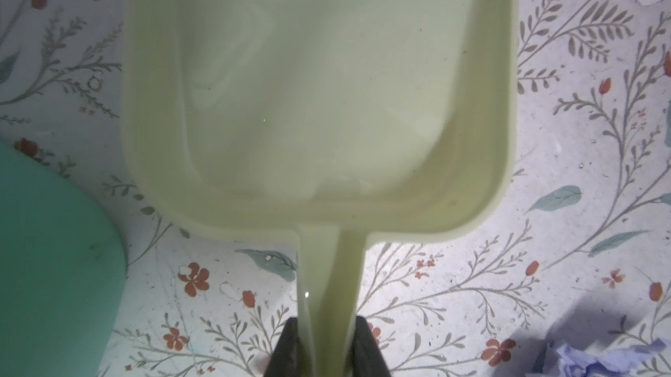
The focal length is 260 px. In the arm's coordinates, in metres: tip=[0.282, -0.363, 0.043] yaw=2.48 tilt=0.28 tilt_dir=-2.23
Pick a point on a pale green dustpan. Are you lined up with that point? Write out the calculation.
Pale green dustpan: pixel (317, 93)
Spot straight below the gripper: (322, 333)
Error right in the image ≈ -0.002 m
Error up in the image ≈ 0.082 m
Image right, in the arm's axes = (cos(yaw), sin(yaw)) = (cos(2.48), sin(2.48)) = (-0.789, 0.614)
Image up, in the arm's axes = (-sin(yaw), cos(yaw)) = (-0.614, -0.789)
Move = error right * image right + error up * image up = -0.002 * (-0.789, 0.614) + 0.082 * (-0.614, -0.789) = (-0.049, -0.066) m
New position = tip + move = (0.282, -0.363) + (-0.049, -0.066) = (0.233, -0.429) m
Length of the move = sqrt((-0.049)^2 + (-0.066)^2) = 0.082 m
Lined up (within 0.02 m)? 0.082 >= 0.02, so no
